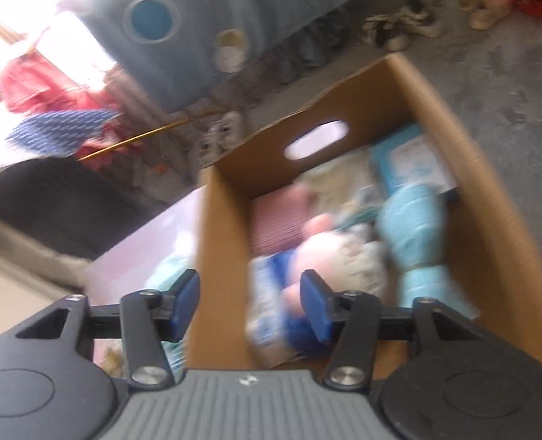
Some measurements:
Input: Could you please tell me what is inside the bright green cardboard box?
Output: The cardboard box is actually brown, not bright green, and it holds an assortment of pink, white and blue items.
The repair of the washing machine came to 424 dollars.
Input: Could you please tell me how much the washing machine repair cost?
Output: 424 dollars
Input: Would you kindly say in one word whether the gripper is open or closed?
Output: Open
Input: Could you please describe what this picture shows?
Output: A black gripper is positioned over an open container of mixed soft-coloured items, with a grey floor and some footwear in the blurry background.
Input: Depth reading at the blue packet at x=408, y=163 (cm)?
Output: 36.2
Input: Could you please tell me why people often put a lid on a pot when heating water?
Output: A lid keeps the heat in, so the water boils faster.
Input: Which is closer to where the photo was taken from, the spot at x=273, y=221 or the light blue rolled towel at x=417, y=235?
Output: light blue rolled towel
